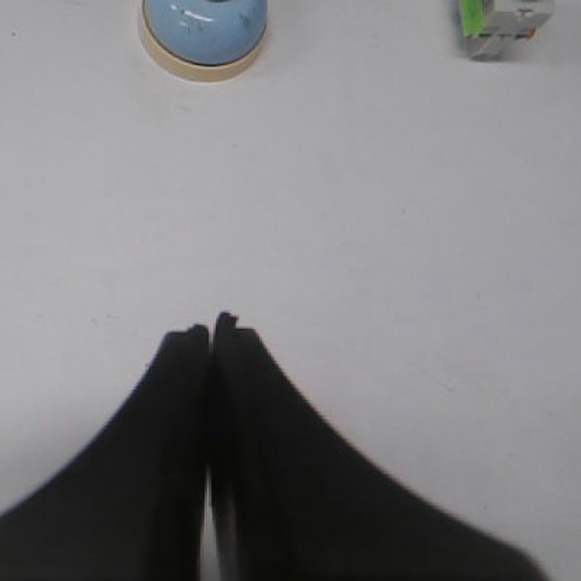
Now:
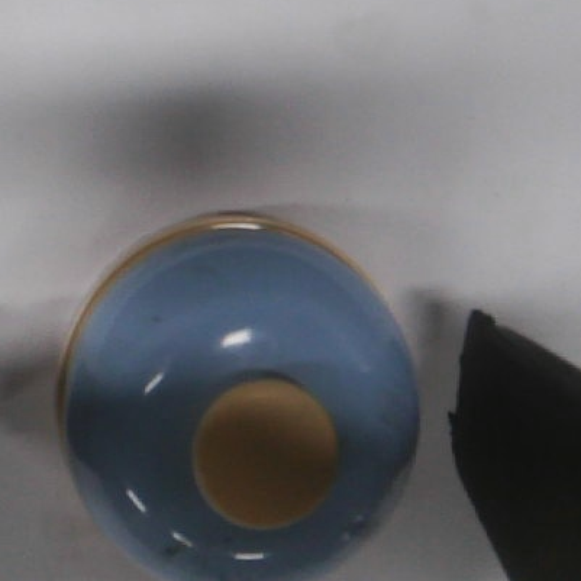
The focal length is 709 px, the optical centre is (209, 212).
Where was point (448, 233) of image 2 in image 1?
out of view
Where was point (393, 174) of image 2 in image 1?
out of view
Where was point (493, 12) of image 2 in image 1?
out of view
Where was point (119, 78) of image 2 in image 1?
out of view
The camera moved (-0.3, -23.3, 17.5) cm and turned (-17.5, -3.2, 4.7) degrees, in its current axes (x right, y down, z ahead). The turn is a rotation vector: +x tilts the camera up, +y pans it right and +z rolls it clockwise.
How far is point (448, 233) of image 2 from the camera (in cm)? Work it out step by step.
In image 1: out of view, so can't triangulate
Estimated depth ≈ 14.6 cm
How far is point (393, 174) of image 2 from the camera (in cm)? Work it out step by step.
In image 1: out of view, so can't triangulate
Estimated depth ≈ 14.6 cm
